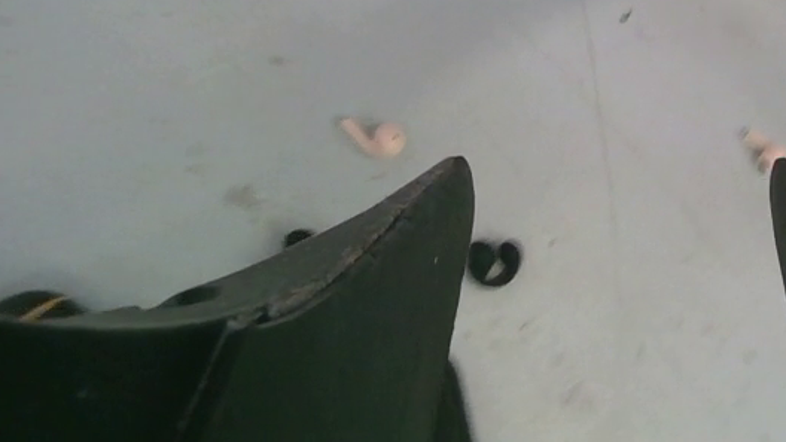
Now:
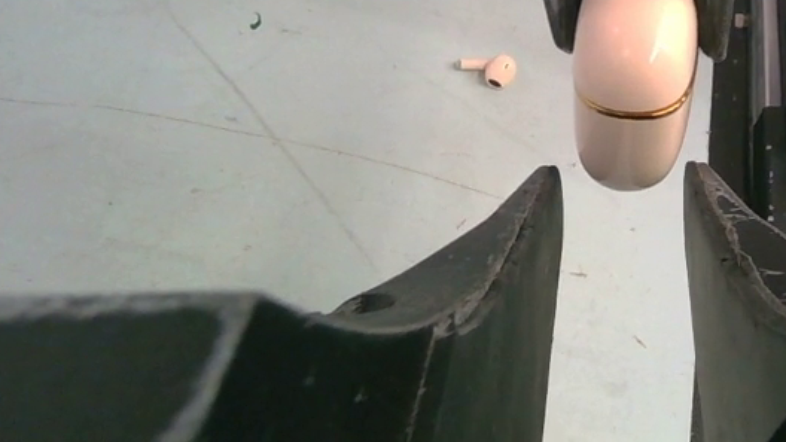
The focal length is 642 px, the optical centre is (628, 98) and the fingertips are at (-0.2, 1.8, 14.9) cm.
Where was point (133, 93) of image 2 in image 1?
[534, 29]
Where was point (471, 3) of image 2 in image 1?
[774, 81]
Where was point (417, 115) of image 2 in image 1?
[698, 153]
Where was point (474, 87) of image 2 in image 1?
[745, 159]
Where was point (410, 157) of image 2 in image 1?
[678, 182]
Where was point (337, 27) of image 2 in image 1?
[675, 50]
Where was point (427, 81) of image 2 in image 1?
[718, 131]
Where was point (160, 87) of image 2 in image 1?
[550, 33]
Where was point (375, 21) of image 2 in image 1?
[703, 61]
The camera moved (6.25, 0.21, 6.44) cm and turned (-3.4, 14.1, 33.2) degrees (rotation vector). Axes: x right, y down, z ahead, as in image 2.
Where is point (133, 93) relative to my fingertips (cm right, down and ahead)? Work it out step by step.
Match in image 1: (534, 29)
Lens distortion: small
Without the rotation = (534, 29) rotated by (3.4, -14.1, -33.2) degrees = (335, 101)
Parallax in x = 335 − 133 = 202 px
Pixels from centre = 335 − 628 = -293 px
Depth = (focal length × move right − pixels from centre × move ahead) / parallax = (642 × 6.25 − (-293) × 6.44) / 202 = (4012.5 − (-1886.92)) / 202 = 5899.42 / 202 = 29.2 cm
Right of the camera ≈ -22.8 cm
Down from the camera ≈ -0.2 cm
Offset = (right, down, depth) − fingertips = (-22.8, -0.2, 29.2) − (-0.2, 1.8, 14.9) = (-22.6, -2.0, 14.3) cm
Between the fingers? no
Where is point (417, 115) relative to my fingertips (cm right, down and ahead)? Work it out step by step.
Match in image 1: (698, 153)
Lens distortion: small
Without the rotation = (698, 153) rotated by (3.4, -14.1, -33.2) degrees = (556, 114)
Parallax in x = 556 − 417 = 139 px
Pixels from centre = 556 − 628 = -72 px
Depth = (focal length × move right − pixels from centre × move ahead) / parallax = (642 × 6.25 − (-72) × 6.44) / 139 = (4012.5 − (-463.68)) / 139 = 4476.18 / 139 = 32.2 cm
Right of the camera = (x − centre x) × depth / focal length = (417 − 628) × 32.2 / 642 = -10.6 cm
Down from the camera = (y − centre y) × depth / focal length = (115 − 98) × 32.2 / 642 = 0.9 cm
Offset = (right, down, depth) − fingertips = (-10.6, 0.9, 32.2) − (-0.2, 1.8, 14.9) = (-10.4, -0.9, 17.3) cm
Between the fingers? no
